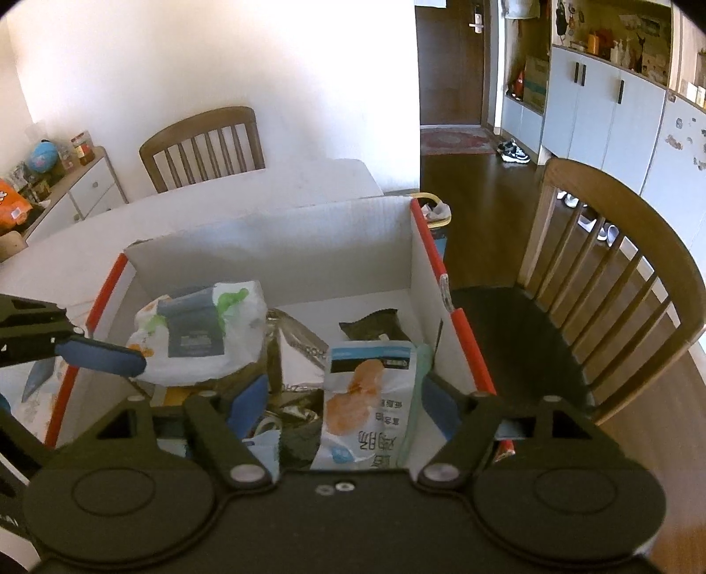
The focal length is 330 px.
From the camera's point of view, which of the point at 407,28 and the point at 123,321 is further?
the point at 407,28

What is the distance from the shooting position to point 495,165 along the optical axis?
2114 mm

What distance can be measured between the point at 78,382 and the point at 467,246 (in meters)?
1.63

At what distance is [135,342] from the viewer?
203 mm

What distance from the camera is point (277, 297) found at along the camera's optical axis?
0.33 m

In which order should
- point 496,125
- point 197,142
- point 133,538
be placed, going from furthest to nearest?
point 496,125 > point 197,142 > point 133,538

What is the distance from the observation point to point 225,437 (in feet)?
0.23

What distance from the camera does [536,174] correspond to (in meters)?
2.02

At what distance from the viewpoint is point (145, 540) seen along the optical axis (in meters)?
0.03

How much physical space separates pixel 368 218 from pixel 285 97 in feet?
3.39

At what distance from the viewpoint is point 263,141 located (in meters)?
1.14

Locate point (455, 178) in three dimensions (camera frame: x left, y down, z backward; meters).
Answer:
(-0.737, -0.826, -2.015)

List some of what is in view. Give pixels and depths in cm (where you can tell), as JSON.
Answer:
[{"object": "white pouch", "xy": [370, 397], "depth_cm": 21.3}, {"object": "box", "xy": [274, 247], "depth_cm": 28.3}, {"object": "wooden chair", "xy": [618, 274]}, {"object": "dark packet", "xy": [375, 326]}]

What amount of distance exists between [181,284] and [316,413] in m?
0.19

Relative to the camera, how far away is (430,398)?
11.9 centimetres

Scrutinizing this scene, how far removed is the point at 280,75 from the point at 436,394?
1.21m

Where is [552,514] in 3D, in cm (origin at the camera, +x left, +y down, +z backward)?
(-3.3, 3.4, -3.6)

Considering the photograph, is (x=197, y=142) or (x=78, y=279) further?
(x=197, y=142)
